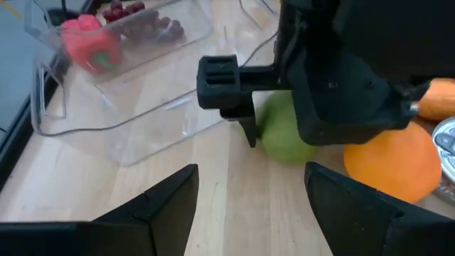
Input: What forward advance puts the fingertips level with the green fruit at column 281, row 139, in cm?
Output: Roughly 10.3 cm ahead of the tips.
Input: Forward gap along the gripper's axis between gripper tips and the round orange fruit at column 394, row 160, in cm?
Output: About 6.9 cm, forward only.
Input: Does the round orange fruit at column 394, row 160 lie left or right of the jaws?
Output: Pretty sure it's right.
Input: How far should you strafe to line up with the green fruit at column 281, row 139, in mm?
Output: About 38 mm to the right.
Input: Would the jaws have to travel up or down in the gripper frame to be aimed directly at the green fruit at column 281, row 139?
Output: In the gripper frame, the vertical direction toward the green fruit at column 281, row 139 is down.
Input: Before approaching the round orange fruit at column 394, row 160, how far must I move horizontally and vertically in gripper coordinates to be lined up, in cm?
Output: Move the gripper 12.3 cm to the right and 3.0 cm down.
